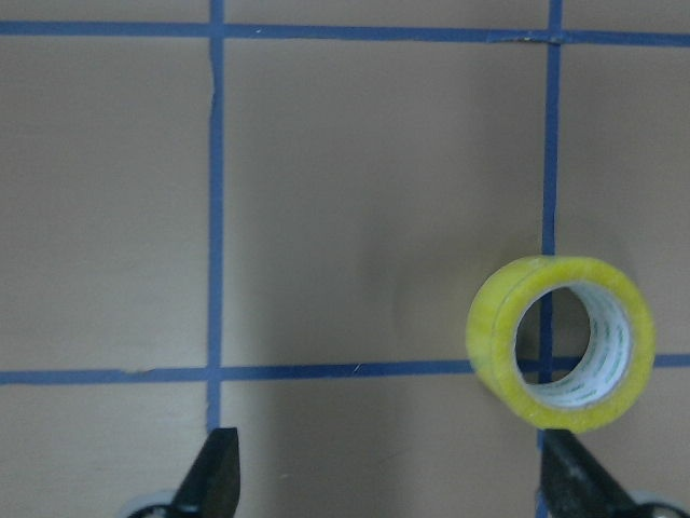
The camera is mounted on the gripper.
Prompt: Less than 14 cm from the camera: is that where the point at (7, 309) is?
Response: No.

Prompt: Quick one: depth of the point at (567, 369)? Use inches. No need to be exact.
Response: 14 in.

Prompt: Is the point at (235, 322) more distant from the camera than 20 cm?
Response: Yes.

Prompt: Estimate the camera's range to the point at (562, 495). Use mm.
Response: 132 mm.

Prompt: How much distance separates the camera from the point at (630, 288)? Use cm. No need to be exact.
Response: 31 cm.

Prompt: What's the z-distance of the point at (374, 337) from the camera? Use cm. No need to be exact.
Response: 35 cm.

